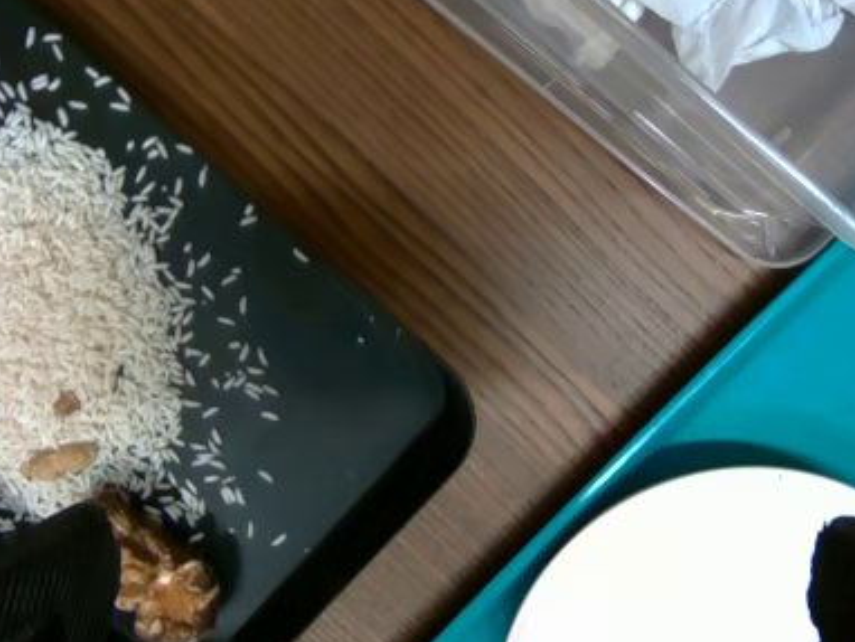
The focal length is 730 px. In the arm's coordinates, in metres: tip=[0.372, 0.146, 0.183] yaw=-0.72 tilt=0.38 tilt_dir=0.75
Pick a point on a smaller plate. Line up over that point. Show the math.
Smaller plate: pixel (668, 602)
Spot straight below the gripper: (445, 336)
Gap right in the picture ~ 0.090 m
Gap up in the picture ~ -0.106 m
Picture right, in the arm's axes = (cos(yaw), sin(yaw)) = (cos(-0.72), sin(-0.72)) = (0.752, -0.659)
Picture up, in the arm's axes = (-sin(yaw), cos(yaw)) = (0.659, 0.752)
Move = gap right * picture right + gap up * picture up = 0.090 * (0.752, -0.659) + (-0.106) * (0.659, 0.752) = (-0.002, -0.139) m
New position = tip + move = (0.372, 0.146) + (-0.002, -0.139) = (0.370, 0.007) m
Distance to move = sqrt((-0.002)**2 + (-0.139)**2) = 0.139 m
Lined up before moving (within 0.02 m)? 0.139 >= 0.02, so no
